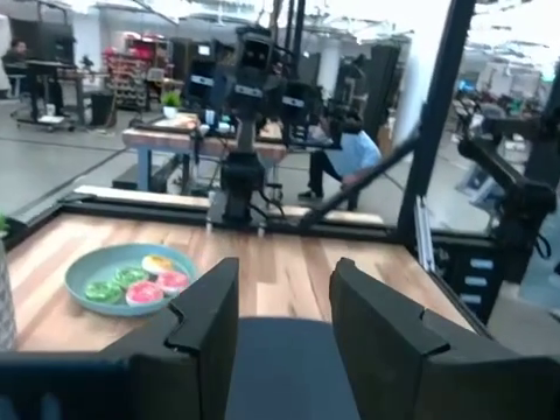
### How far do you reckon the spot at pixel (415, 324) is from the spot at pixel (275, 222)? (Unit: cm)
about 74.4 centimeters

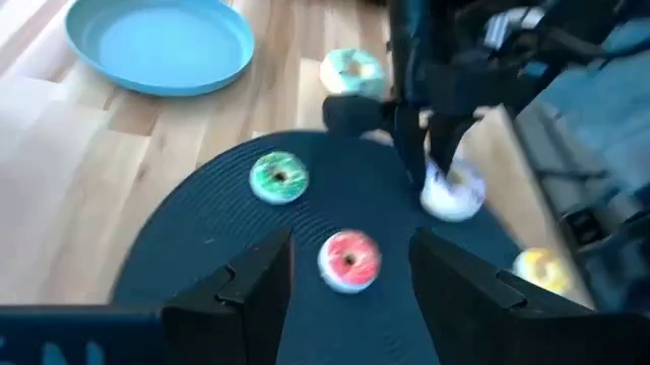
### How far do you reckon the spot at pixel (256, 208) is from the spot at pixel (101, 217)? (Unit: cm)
about 11.8 centimeters

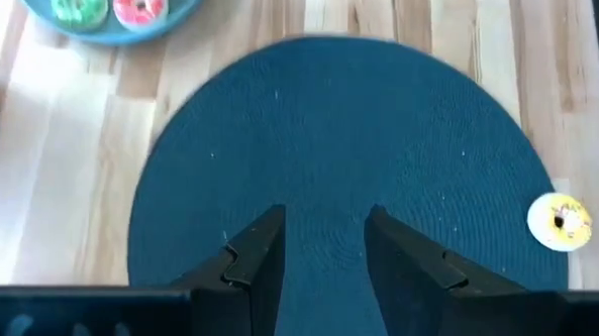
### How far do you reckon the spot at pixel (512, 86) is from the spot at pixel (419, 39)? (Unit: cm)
about 10.4 centimeters

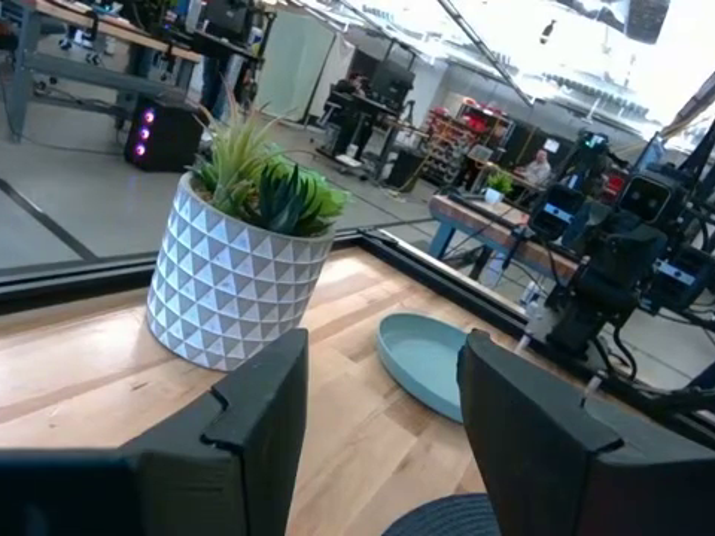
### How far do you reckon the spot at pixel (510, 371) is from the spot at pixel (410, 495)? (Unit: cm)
about 29.9 centimeters

